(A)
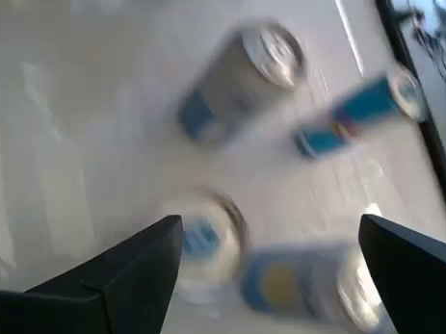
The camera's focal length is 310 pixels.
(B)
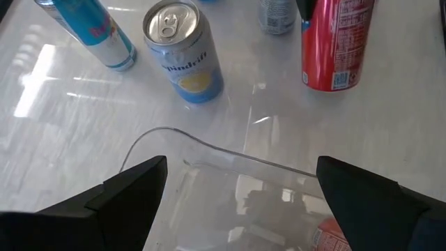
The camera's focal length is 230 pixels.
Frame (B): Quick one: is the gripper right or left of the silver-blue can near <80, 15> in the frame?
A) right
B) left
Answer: A
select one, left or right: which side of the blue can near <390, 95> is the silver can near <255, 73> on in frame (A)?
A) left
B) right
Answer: A
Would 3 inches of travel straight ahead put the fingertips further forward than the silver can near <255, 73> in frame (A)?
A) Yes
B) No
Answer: B
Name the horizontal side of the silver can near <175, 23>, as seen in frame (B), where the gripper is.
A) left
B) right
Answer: B
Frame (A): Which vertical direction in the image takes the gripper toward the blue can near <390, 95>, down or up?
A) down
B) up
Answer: B
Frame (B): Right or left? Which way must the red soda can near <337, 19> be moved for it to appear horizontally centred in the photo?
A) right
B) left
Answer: B
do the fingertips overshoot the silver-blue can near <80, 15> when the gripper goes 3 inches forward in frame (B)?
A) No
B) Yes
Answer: A
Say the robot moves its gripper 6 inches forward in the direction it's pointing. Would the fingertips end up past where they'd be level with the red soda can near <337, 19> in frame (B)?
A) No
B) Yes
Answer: B
